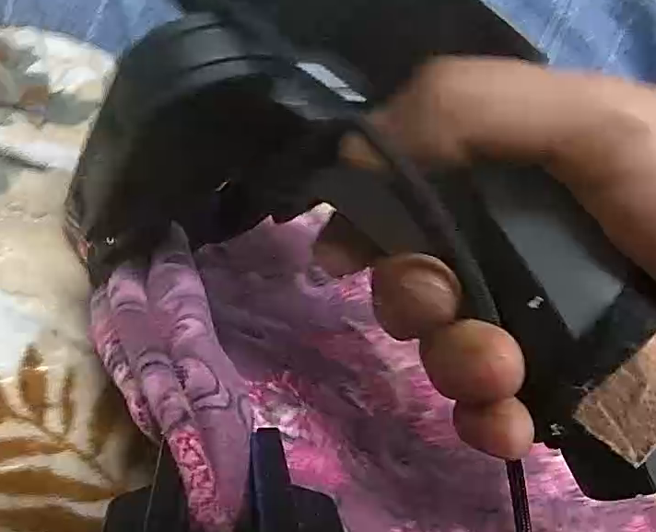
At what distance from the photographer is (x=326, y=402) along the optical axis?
21.1 centimetres

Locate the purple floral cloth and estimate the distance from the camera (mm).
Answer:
(341, 360), 234 mm

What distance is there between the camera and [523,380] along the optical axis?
0.11 meters

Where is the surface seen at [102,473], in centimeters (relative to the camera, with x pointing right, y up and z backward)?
(-7.2, -6.8, -16.6)

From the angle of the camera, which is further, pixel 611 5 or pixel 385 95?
pixel 611 5

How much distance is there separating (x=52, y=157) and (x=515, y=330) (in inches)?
9.78

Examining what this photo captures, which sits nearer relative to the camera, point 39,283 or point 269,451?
point 269,451

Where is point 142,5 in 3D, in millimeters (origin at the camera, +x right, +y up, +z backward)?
(-124, 188, -360)

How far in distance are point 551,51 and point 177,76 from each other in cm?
49.4

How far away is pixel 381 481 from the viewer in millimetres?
202

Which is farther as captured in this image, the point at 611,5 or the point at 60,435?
the point at 611,5

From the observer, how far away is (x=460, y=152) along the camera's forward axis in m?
0.10

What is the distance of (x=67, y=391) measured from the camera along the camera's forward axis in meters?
0.18

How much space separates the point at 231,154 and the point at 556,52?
48.9 centimetres

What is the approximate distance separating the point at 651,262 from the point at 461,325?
41 mm

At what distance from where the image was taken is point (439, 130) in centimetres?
10.2

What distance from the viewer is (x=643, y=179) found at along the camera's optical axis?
88mm

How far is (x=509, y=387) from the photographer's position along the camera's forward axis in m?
0.11
